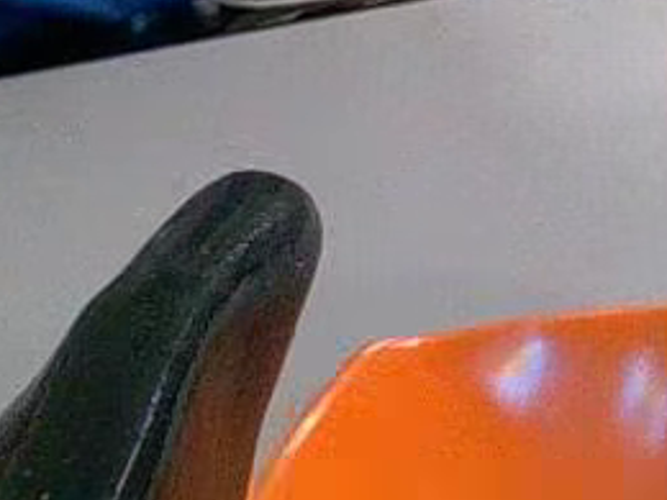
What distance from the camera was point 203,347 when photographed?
0.08 meters

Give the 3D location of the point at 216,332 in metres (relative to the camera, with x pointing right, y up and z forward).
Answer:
(-0.008, -0.006, 0.079)

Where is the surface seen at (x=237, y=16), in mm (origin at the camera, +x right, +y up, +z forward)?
(-72, 178, 799)

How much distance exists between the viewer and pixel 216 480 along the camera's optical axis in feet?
0.26

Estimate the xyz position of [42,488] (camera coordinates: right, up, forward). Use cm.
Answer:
(-1.7, -1.4, 6.5)

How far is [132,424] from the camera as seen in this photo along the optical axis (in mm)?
68

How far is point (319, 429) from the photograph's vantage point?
0.24 metres

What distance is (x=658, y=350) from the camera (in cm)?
26.5

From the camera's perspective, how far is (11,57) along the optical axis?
715mm

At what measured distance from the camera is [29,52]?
72.0 centimetres

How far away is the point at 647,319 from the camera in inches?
10.50

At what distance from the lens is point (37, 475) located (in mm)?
66
